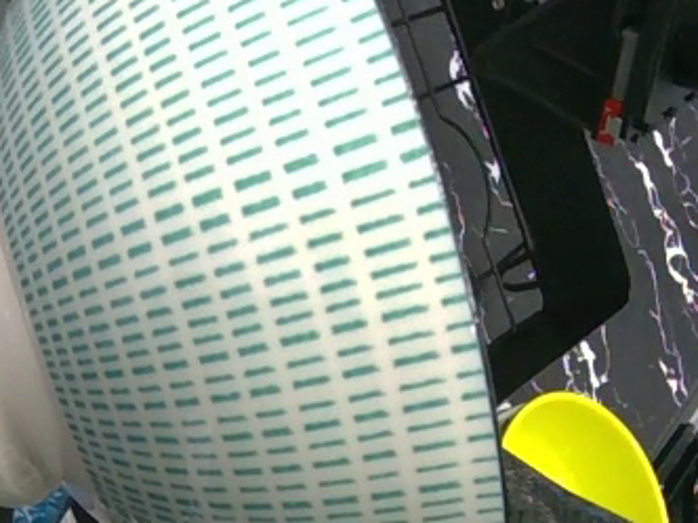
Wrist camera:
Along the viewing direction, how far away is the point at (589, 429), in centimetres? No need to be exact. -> Close to 44 centimetres.
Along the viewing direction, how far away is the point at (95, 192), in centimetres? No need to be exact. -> Close to 9 centimetres.
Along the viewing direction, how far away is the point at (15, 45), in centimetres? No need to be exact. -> Close to 10 centimetres.
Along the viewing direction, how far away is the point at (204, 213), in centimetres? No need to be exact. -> Close to 8 centimetres.
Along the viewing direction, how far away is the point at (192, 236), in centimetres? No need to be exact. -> Close to 8 centimetres.
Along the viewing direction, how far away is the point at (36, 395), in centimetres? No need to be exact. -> Close to 10 centimetres.
